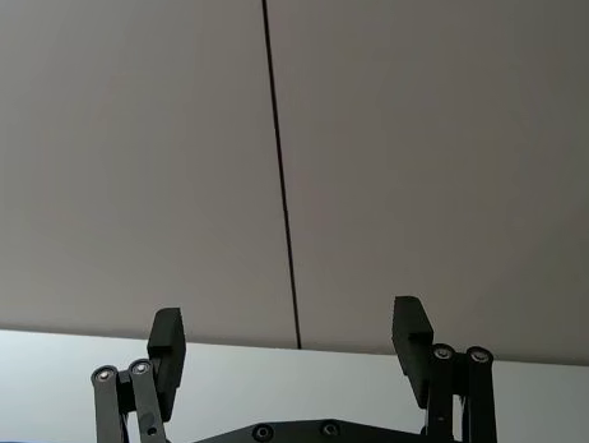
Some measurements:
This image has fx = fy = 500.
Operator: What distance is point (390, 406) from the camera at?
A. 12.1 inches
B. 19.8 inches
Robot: B.
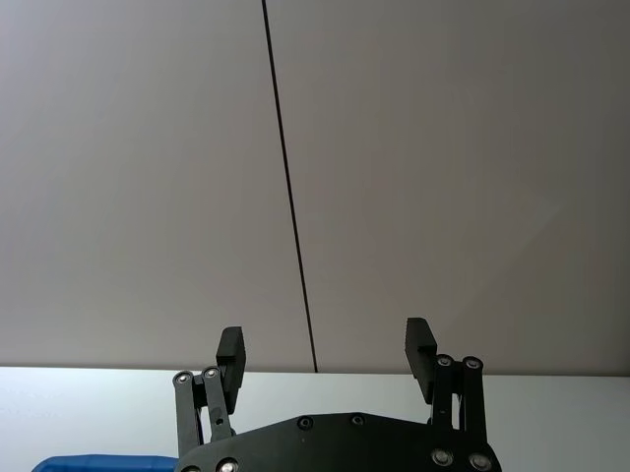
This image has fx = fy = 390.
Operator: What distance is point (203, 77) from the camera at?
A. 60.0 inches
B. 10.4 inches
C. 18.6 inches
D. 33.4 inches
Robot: C.
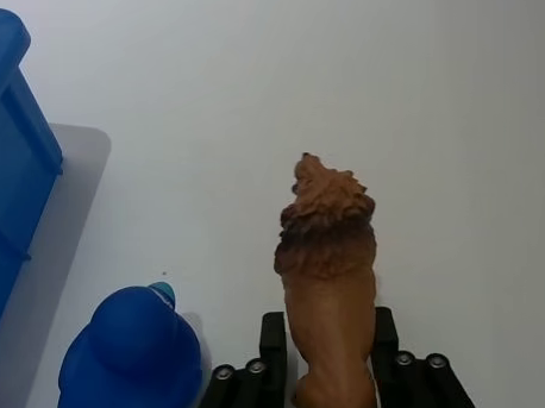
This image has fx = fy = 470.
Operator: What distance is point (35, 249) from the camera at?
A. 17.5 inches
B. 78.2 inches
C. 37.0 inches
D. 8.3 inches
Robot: D.
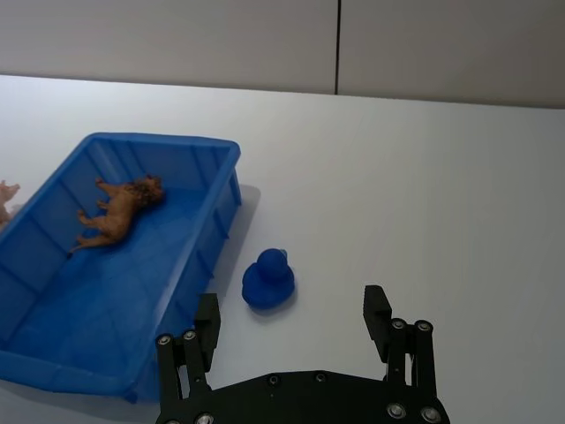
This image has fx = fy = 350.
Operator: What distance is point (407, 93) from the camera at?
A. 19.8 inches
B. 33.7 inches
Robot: A.
